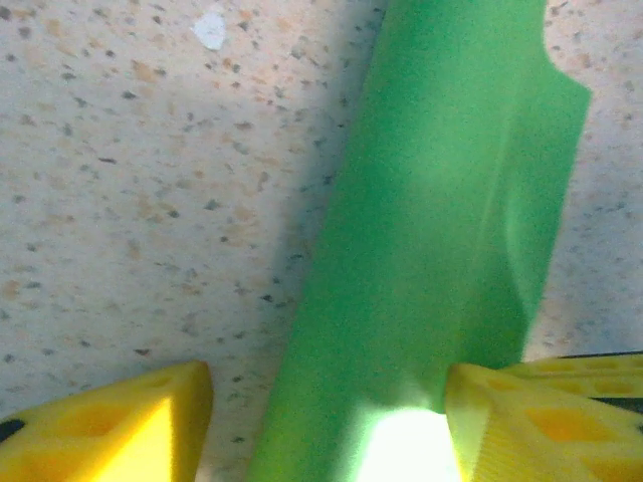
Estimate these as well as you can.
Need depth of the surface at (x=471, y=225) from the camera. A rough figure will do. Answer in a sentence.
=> The depth is 0.10 m.
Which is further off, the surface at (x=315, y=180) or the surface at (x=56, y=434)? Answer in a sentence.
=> The surface at (x=315, y=180) is further.
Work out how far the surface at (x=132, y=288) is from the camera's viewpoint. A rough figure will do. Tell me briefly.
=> Estimated at 0.09 m.
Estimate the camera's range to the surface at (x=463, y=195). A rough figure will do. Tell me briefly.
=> About 0.09 m.
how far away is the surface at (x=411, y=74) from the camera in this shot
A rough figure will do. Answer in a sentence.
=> The depth is 0.09 m.
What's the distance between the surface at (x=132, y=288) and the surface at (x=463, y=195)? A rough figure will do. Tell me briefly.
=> roughly 0.08 m
